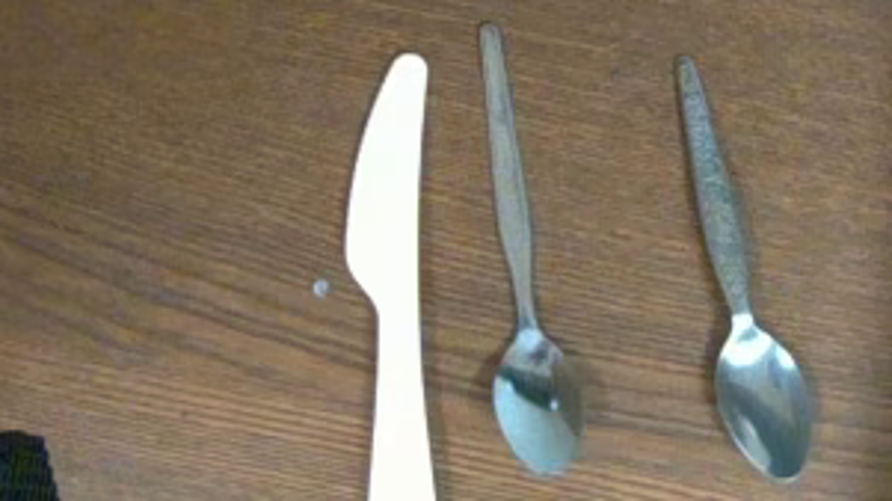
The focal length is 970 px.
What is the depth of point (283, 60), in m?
0.314
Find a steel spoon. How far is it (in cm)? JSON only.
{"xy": [537, 389], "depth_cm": 29.6}
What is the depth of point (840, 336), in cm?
30.4
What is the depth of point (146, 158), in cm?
30.6
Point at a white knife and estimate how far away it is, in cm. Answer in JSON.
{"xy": [386, 179], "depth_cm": 30.7}
